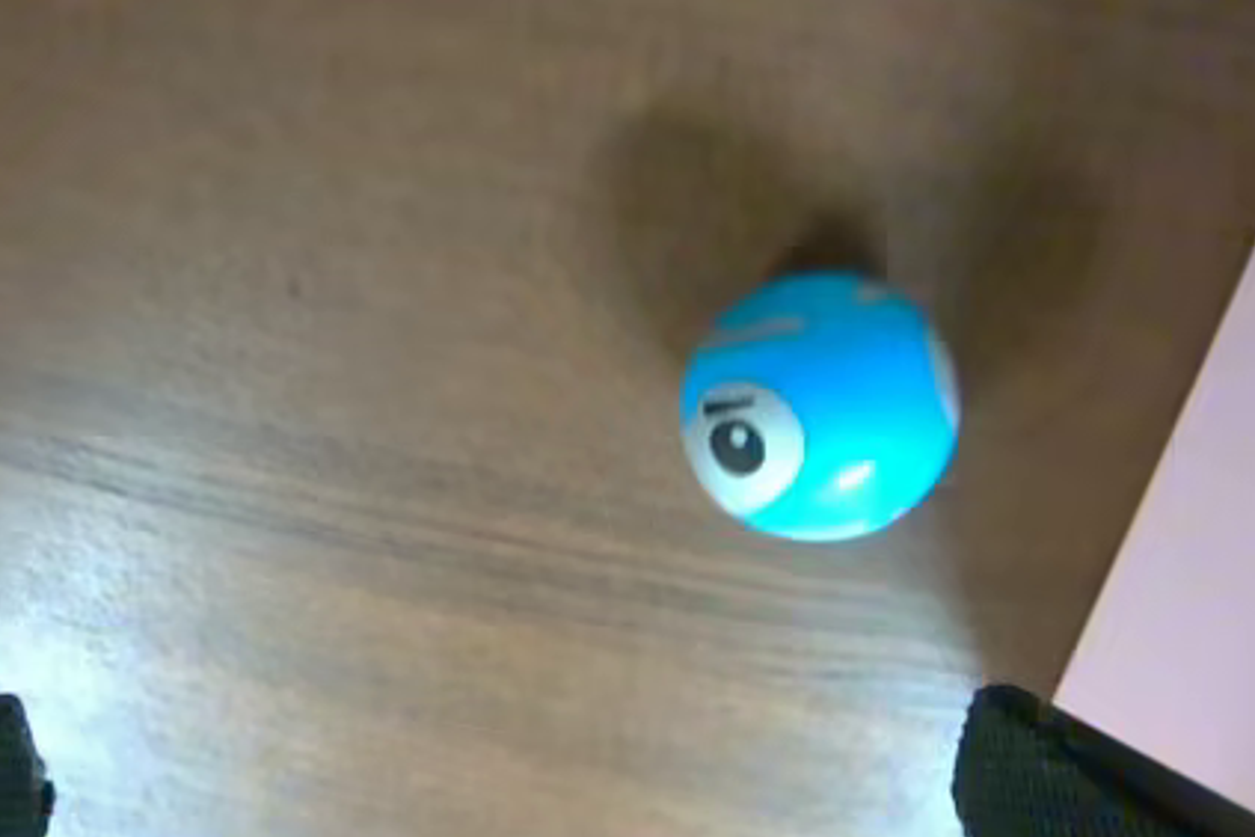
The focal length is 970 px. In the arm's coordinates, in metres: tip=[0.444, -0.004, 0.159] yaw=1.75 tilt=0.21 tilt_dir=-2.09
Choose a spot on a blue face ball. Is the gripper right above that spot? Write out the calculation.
Blue face ball: pixel (820, 381)
Where the gripper would land: (614, 331)
Gap right in the image ≈ 0.045 m
Gap up in the image ≈ 0.006 m, ignoring height (the point only appears below the landing spot because of the viewpoint)
Image right, in the arm's axes = (cos(yaw), sin(yaw)) = (cos(1.75), sin(1.75)) = (-0.178, 0.984)
Image up, in the arm's axes = (-sin(yaw), cos(yaw)) = (-0.984, -0.178)
Move = gap right × image right + gap up × image up = 0.045 × (-0.178, 0.984) + 0.006 × (-0.984, -0.178) = (-0.014, 0.043) m
New position = tip + move = (0.444, -0.004) + (-0.014, 0.043) = (0.430, 0.039) m
Length of the move = √((-0.014)² + 0.043²) = 0.045 m
Lined up (within 0.02 m)? 0.045 ≥ 0.02, so no
